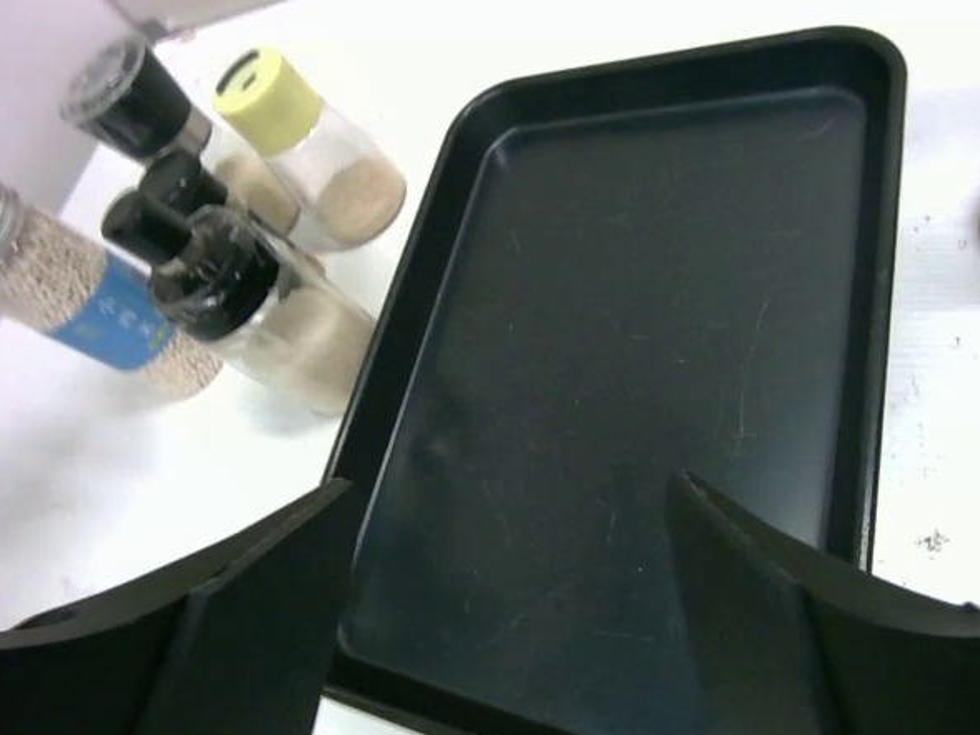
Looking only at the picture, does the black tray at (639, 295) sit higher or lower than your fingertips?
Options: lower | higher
higher
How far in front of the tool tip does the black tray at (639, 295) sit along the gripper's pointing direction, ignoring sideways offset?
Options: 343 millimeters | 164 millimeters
164 millimeters
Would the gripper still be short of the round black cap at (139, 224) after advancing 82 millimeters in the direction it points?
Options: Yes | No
Yes
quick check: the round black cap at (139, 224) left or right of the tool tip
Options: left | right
left
